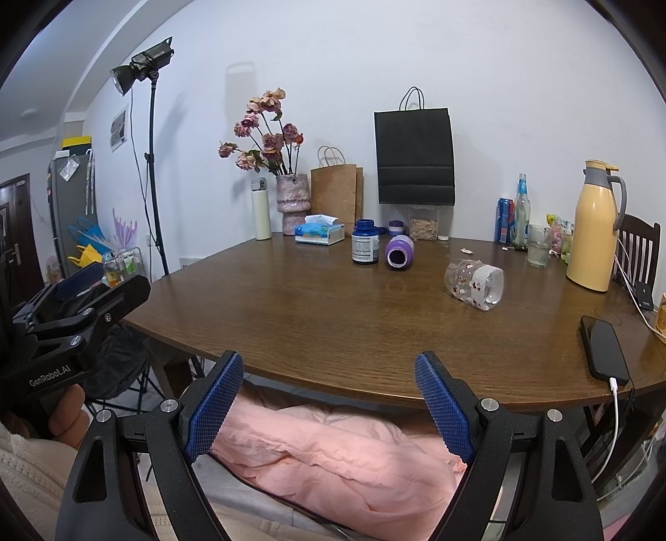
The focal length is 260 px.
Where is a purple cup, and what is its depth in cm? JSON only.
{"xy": [399, 251], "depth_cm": 53.2}
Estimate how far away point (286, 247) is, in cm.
78.2
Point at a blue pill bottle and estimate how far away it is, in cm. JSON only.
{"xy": [365, 241], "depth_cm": 56.2}
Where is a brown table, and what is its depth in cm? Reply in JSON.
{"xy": [333, 316], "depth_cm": 37.1}
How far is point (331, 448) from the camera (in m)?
0.217
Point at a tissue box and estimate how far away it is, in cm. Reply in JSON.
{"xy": [319, 234], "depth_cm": 78.0}
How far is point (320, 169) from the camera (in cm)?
91.0
